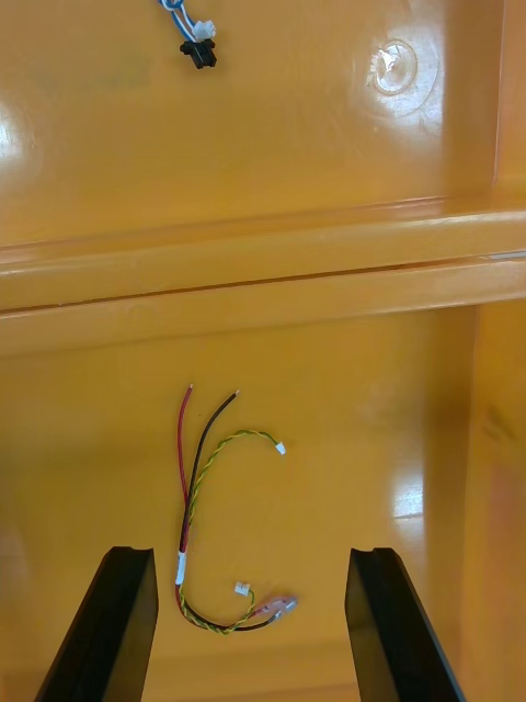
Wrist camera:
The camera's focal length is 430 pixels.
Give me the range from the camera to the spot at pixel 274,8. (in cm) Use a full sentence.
Seen from the camera, the spot at pixel 274,8 lies at a depth of 17.6 centimetres.
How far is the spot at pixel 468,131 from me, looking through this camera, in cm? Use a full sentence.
Seen from the camera, the spot at pixel 468,131 lies at a depth of 19.3 centimetres.
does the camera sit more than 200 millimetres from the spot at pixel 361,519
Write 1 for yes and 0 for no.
1
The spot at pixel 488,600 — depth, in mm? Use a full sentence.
From where the picture was taken, the spot at pixel 488,600 is about 250 millimetres away.
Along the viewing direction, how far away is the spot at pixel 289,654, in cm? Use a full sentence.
The spot at pixel 289,654 lies at roughly 28.5 centimetres from the camera.
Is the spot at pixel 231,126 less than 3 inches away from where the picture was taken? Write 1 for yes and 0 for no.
0
